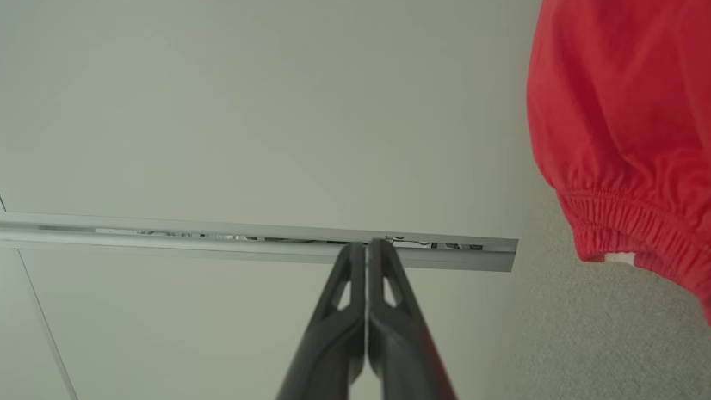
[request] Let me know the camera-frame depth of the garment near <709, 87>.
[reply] 134 millimetres
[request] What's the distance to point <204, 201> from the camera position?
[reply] 786 millimetres
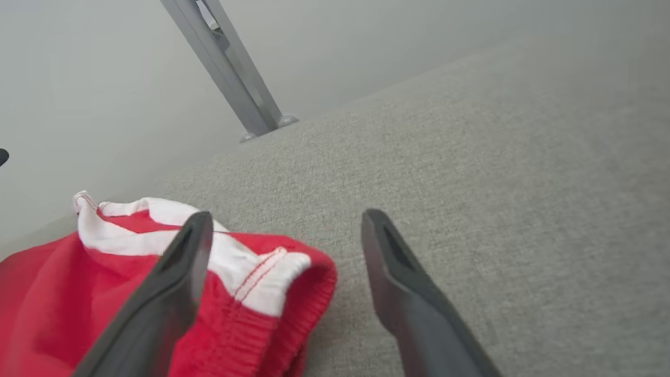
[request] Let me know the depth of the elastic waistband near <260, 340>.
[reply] 106 millimetres
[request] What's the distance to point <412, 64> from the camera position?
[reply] 575 millimetres
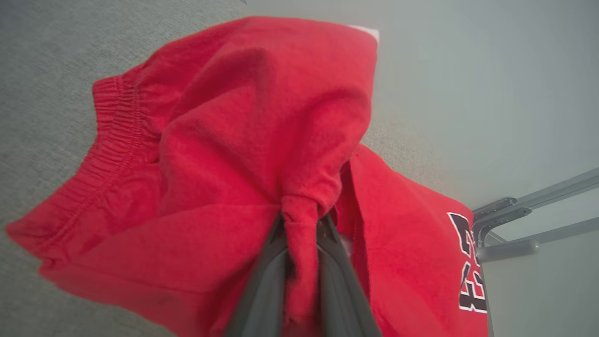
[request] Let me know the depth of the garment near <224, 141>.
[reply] 101 millimetres
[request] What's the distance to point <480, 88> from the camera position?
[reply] 516 millimetres
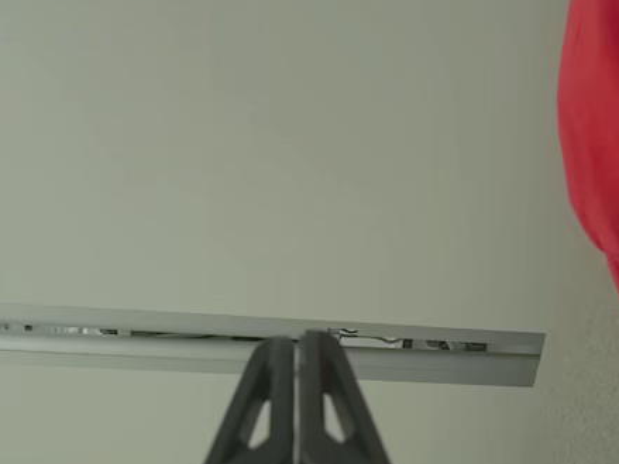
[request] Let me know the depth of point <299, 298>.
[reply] 782 millimetres
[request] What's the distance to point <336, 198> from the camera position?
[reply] 739 millimetres
